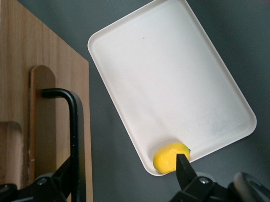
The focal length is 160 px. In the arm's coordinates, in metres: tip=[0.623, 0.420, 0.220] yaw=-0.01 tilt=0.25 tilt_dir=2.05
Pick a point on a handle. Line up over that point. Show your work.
Handle: at (75, 134)
Where the gripper would land: (145, 132)
Offset right in the image: about -0.034 m
Offset up in the image: about 0.025 m
Image right, in the arm's axes = (cos(yaw), sin(yaw)) = (cos(-0.01), sin(-0.01)) = (1.000, -0.010)
Image up, in the arm's axes = (-sin(yaw), cos(yaw)) = (0.010, 1.000)
Move = offset right * image right + offset up * image up = -0.034 * (1.000, -0.010) + 0.025 * (0.010, 1.000) = (-0.034, 0.025) m
New position = tip + move = (0.623, 0.420) + (-0.034, 0.025) = (0.589, 0.445) m
Distance to move = sqrt((-0.034)^2 + 0.025^2) = 0.042 m
Already lined up (within 0.02 m)? 0.042 >= 0.02, so no
